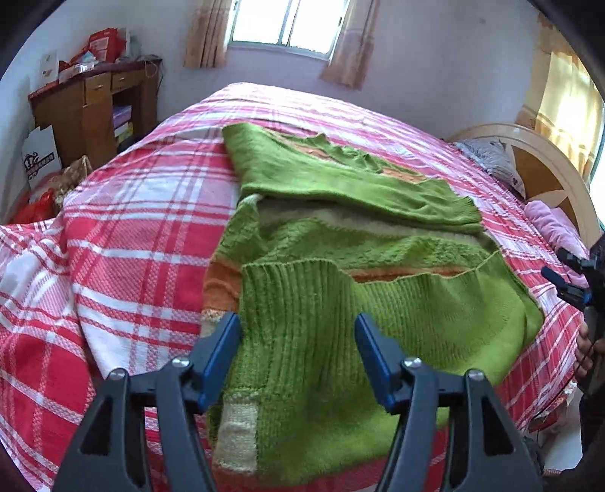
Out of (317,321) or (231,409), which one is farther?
(317,321)

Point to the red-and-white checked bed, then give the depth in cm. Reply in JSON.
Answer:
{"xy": [144, 235], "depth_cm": 15.1}

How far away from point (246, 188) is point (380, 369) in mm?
159

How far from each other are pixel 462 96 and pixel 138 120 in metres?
3.28

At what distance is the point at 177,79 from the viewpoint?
1442 mm

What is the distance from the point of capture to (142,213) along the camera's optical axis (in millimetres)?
164

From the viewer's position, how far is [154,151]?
0.24 m

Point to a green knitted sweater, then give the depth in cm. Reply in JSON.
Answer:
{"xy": [340, 273], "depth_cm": 13.6}

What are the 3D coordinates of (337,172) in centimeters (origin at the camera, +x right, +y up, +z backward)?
(5.3, 10.5, -27.1)

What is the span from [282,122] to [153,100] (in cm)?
196.3

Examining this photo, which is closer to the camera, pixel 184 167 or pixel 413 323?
pixel 413 323

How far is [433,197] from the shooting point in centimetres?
31.4

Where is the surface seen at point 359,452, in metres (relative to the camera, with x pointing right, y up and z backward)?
(0.034, -0.102, -0.086)

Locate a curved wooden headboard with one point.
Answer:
[545,170]

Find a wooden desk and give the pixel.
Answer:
(95,110)

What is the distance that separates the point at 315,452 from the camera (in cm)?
8.9

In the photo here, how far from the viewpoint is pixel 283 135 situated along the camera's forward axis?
33.1 cm

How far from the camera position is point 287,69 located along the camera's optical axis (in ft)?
5.14

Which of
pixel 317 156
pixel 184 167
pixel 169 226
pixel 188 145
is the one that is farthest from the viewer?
pixel 317 156

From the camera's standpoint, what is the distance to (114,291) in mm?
117

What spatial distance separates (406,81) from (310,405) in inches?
101.77
